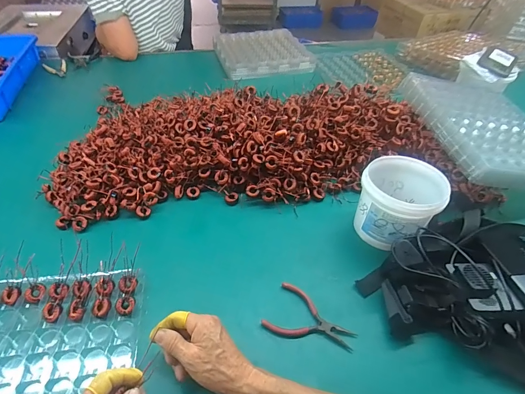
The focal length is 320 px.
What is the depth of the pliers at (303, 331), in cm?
46.6
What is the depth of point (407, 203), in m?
0.503
